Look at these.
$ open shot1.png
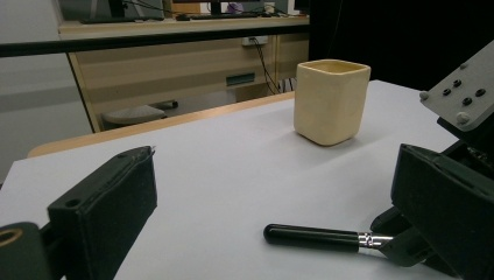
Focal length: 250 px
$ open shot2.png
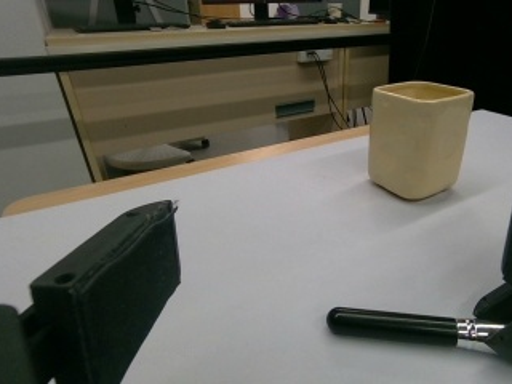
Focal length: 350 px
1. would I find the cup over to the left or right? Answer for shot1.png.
right
